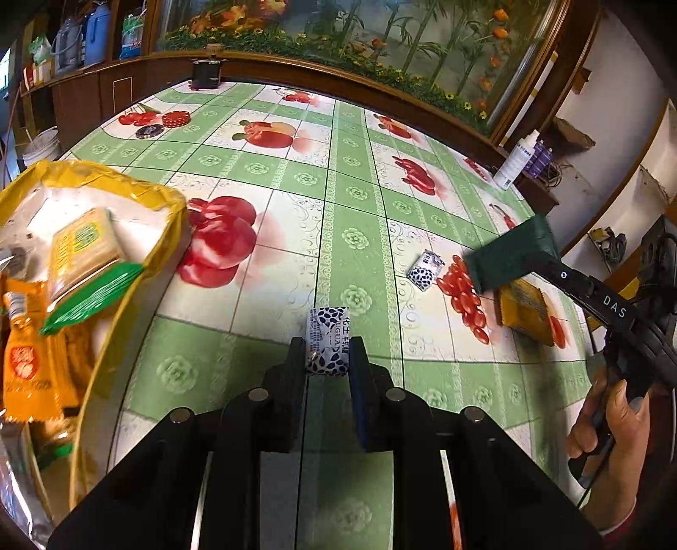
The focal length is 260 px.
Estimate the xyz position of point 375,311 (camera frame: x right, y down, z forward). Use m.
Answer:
(0.033, 0.023, 0.173)

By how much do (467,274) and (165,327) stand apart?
0.835 ft

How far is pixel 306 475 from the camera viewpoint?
102 mm

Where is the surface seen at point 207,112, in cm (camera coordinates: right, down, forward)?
(-16.6, -23.2, 28.5)

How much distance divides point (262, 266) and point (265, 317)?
3.7 cm

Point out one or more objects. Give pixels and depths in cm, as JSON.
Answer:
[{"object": "dark blue leaf-print wrapper", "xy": [327, 341], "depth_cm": 12.0}, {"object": "open yellow plastic snack bag", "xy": [139, 253], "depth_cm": 13.9}, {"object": "dark green flat packet", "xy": [510, 253], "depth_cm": 19.1}, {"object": "orange rectangular snack packet", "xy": [524, 311], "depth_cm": 20.3}, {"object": "green-and-white fruit-print tablecloth", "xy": [296, 237], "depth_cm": 19.1}]

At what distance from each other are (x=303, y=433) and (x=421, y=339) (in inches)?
4.01

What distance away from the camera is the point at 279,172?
0.234 m

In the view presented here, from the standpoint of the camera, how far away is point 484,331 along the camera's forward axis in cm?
19.2

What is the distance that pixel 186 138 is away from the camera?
23.2 centimetres

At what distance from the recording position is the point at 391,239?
223 mm

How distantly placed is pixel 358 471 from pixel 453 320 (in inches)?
5.29

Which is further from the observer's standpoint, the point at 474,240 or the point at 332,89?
the point at 332,89

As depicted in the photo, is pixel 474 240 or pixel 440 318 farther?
pixel 474 240

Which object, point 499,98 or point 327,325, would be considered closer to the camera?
point 327,325

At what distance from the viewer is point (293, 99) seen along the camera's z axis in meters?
0.391

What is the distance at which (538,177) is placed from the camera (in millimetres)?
1041

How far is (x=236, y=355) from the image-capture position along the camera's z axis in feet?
0.423
